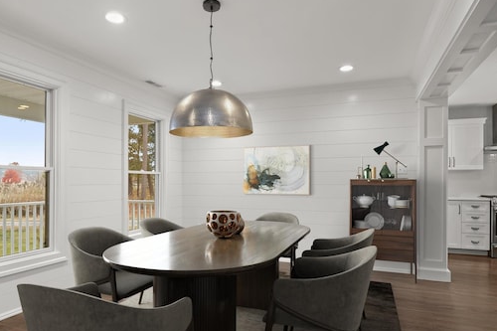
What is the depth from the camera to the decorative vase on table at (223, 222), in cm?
263.9
